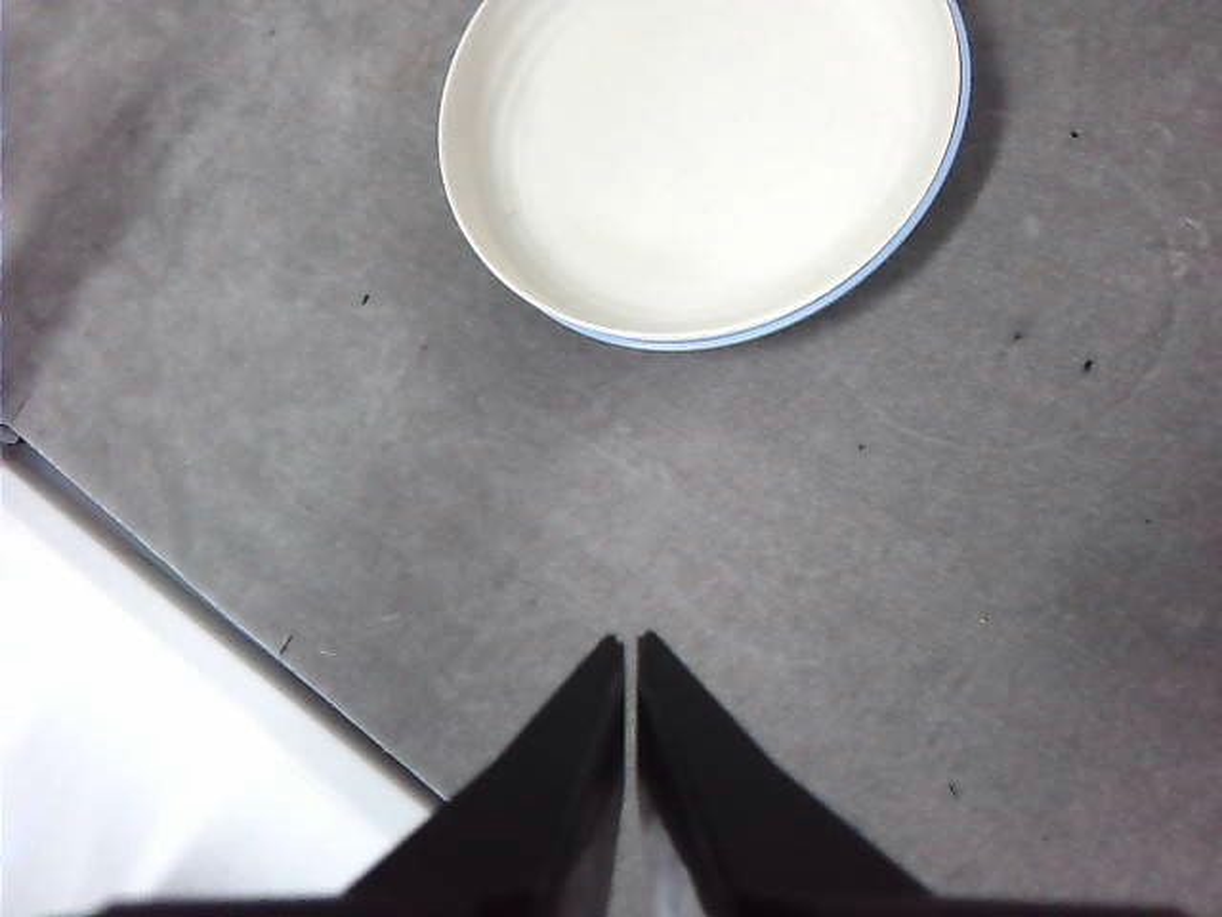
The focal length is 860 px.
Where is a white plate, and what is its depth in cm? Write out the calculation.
Position in the image: (705, 155)
Endpoints: (442, 175), (948, 175)
Size in pixels = 948 - 442 = 506 px
Physical size ≈ 19.6 cm
Distance = focal length × physical size / size in pixels = 860 × 19.6 / 506 = 33.3 cm
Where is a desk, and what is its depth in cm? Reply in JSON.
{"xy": [955, 575], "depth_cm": 29.0}
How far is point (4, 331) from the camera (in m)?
0.471
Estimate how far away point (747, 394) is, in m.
0.330
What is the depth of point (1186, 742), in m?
0.260
